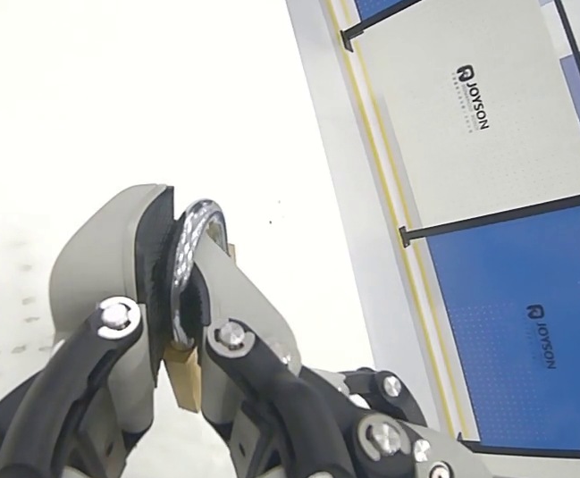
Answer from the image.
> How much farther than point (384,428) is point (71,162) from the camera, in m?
0.16
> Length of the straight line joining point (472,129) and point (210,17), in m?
2.76
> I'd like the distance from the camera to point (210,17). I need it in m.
0.40
